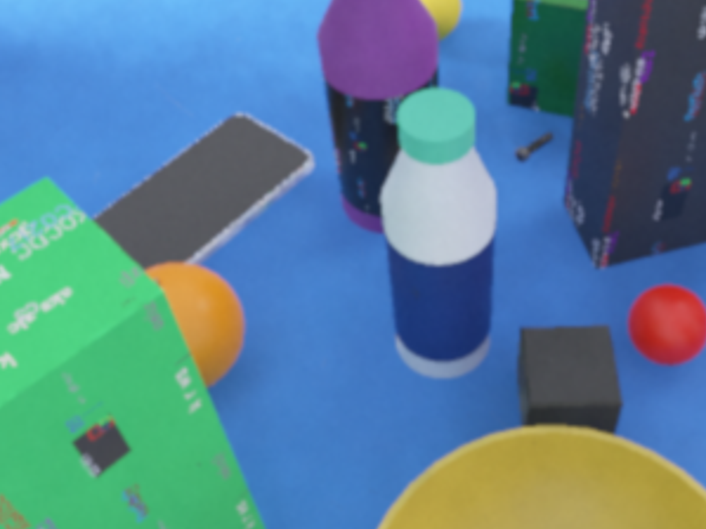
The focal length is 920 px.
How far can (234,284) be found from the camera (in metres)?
0.511

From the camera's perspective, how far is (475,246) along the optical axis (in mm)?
386

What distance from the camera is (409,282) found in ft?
1.333

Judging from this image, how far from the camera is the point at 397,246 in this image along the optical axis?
39.3 centimetres

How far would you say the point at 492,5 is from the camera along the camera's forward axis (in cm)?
64.4

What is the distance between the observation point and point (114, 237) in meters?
0.530

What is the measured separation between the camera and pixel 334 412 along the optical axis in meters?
0.457
